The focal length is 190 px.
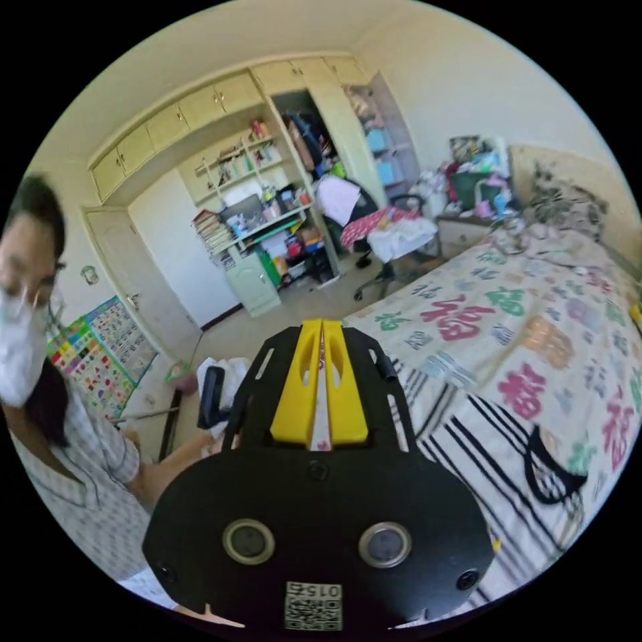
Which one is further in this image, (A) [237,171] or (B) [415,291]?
(A) [237,171]

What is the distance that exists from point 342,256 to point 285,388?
1.886 meters

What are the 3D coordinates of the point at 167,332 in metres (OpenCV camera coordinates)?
(-1.537, 0.059, 1.499)

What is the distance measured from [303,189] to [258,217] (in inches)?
18.69

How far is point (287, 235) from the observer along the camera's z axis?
176.9 cm

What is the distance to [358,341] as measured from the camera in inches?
3.85

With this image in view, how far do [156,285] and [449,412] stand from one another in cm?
241.7

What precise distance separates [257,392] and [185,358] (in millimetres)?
2119

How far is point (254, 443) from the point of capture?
55 millimetres

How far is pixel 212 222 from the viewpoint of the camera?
51.08 inches

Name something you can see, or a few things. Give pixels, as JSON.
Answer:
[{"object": "striped t-shirt", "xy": [507, 461]}]

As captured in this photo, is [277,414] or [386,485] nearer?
[386,485]

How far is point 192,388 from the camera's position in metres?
1.246

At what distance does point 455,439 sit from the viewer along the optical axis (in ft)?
0.697

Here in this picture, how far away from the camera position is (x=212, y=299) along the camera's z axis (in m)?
2.041

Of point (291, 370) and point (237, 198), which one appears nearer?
point (291, 370)

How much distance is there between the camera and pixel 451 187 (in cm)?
90.7

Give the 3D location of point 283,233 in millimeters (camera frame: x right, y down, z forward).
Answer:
(-383, -920, 1729)
